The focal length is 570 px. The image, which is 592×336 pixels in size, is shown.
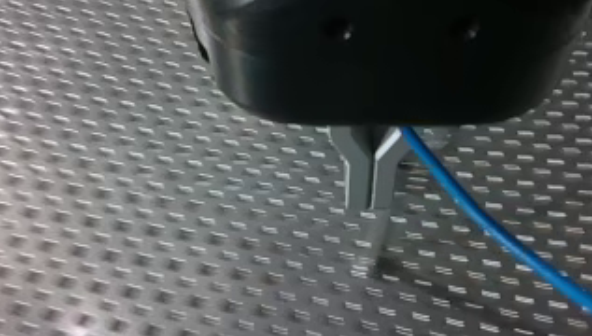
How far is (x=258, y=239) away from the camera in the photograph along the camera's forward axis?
14.03 inches

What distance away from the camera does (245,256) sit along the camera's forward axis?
0.351 metres

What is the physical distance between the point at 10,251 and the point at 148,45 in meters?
0.175

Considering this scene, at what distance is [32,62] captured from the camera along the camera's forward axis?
0.431 metres

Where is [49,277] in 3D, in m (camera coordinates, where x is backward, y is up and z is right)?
(-0.349, -0.065, -0.147)

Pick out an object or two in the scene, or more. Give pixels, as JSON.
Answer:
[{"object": "blue cable", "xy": [525, 262]}]

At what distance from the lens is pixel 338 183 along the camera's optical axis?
37.4 centimetres

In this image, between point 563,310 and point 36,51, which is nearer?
point 563,310

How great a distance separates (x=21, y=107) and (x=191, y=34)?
13.1 cm

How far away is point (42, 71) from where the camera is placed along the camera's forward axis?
0.426 metres

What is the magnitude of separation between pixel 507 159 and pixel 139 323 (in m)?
0.256

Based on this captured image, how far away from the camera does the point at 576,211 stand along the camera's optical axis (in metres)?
0.358

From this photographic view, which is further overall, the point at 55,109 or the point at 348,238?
the point at 55,109

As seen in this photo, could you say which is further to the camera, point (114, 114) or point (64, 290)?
point (114, 114)

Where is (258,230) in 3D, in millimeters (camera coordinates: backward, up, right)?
(-359, -39, -23)

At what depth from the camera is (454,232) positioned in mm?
355

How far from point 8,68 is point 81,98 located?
66 mm

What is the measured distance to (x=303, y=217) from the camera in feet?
1.188
